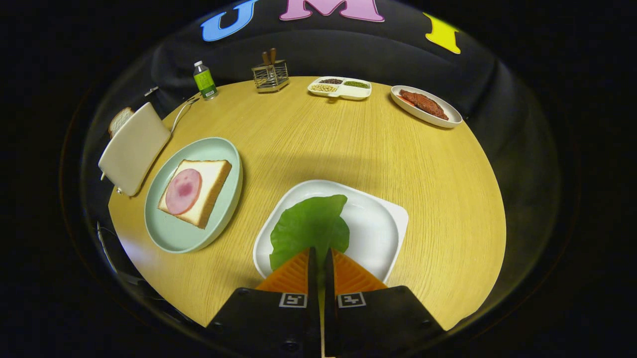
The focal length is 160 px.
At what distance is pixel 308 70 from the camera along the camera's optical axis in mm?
454

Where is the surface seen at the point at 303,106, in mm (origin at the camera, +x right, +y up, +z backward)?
(-42, 202, -324)

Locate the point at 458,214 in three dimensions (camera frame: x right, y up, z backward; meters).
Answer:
(0.195, -0.047, -0.172)

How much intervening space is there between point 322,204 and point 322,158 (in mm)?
90

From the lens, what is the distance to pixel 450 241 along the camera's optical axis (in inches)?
5.90

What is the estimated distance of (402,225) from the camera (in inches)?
6.50

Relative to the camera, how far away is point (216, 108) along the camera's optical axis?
36.6cm

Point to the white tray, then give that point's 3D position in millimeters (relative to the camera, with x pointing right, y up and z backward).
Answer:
(378,233), at (61, -60, -164)

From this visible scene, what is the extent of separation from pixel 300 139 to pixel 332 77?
12.30 inches

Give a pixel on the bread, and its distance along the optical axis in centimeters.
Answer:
(211,191), 17.6 centimeters

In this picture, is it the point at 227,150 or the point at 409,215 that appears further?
the point at 227,150

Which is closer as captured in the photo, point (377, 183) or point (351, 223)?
point (351, 223)

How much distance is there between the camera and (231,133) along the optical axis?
0.280 meters

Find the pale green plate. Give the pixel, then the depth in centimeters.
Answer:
(219, 149), 21.7 centimeters

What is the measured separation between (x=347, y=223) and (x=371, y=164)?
0.355 feet

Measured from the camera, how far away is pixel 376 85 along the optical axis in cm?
39.1

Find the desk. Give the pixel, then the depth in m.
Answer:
(398, 164), 0.225 m

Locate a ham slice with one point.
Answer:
(183, 191)

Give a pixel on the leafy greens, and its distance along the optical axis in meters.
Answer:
[309, 227], 0.157 meters

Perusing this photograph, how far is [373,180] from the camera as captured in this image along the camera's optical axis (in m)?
0.208

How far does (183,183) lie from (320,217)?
0.202m

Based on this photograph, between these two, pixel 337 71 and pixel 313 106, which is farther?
pixel 337 71

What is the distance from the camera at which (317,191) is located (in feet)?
0.626
